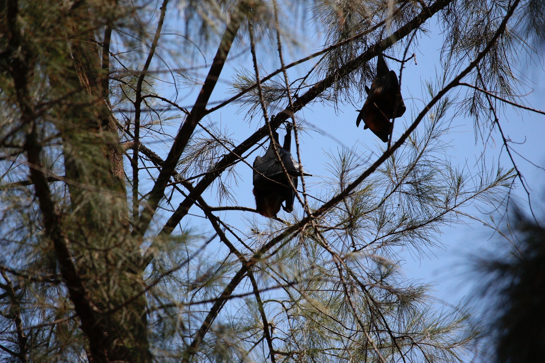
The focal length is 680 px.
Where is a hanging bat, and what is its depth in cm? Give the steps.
Pixel: (275, 177)
Opposite edges: (270, 216), (288, 124)
Size in pixels = √((288 − 270)² + (216 − 124)²) = 94 px
True size ≈ 29.5 cm
Distance = focal length × true size / size in pixels = 680 × 29.5 / 94 = 213.4 cm
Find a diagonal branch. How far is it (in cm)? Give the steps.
Pixel: (190, 120)
Opposite edges: (138, 233), (245, 4)
Size in pixels = √((245 − 138)² + (233 − 4)²) = 253 px
True size ≈ 61.9 cm
Distance = focal length × true size / size in pixels = 680 × 61.9 / 253 = 166.4 cm
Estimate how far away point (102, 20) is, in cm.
137.8
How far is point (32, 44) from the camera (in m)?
1.301
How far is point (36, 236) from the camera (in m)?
1.356
